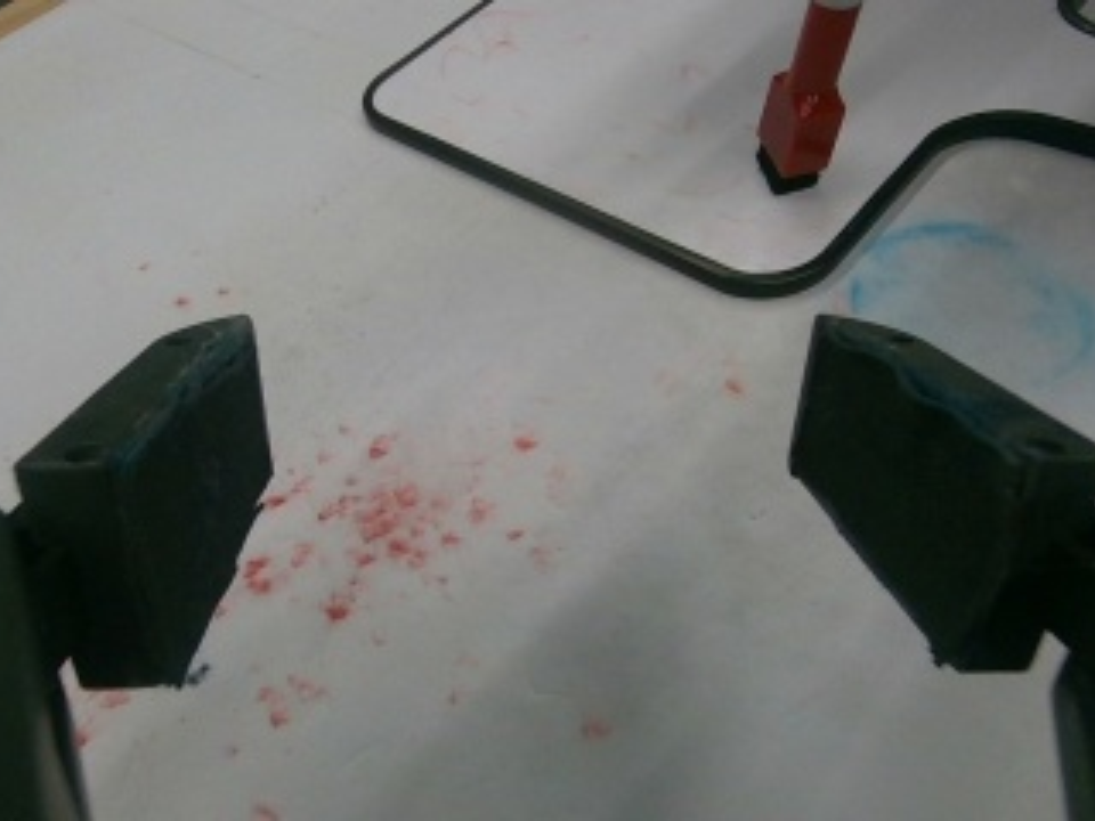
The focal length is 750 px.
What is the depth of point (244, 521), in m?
0.099
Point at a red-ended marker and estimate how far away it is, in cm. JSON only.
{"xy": [802, 114], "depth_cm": 17.0}
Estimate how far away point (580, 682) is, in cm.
12.9
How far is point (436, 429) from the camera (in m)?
0.166
